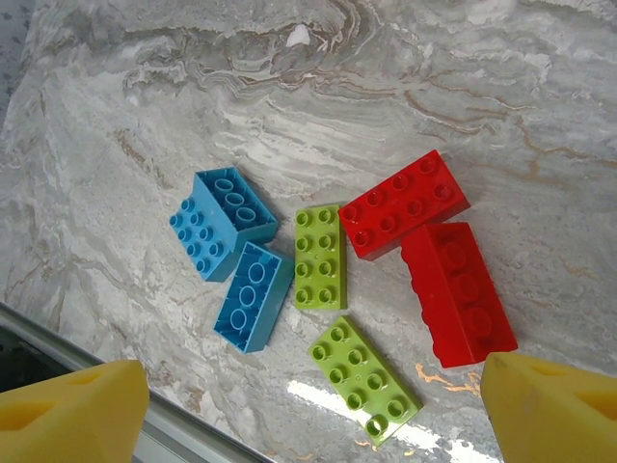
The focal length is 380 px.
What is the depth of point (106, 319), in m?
0.348
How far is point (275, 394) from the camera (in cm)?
24.3
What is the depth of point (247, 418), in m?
0.250
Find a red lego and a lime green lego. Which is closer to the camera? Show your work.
Red lego: pixel (464, 313), depth ≈ 16.3 cm
Lime green lego: pixel (380, 400), depth ≈ 19.8 cm
Depths: 16.3 < 19.8
Closer: red lego
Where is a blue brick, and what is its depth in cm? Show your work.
Location: (264, 272)
Edges: (236, 347), (272, 252)
Span in the image = √((272 - 236)² + (347 - 252)²) = 102 px
True span ≈ 6.3 cm
Distance = focal length × true span / span in the image = 380 × 6.3 / 102 = 23.5 cm
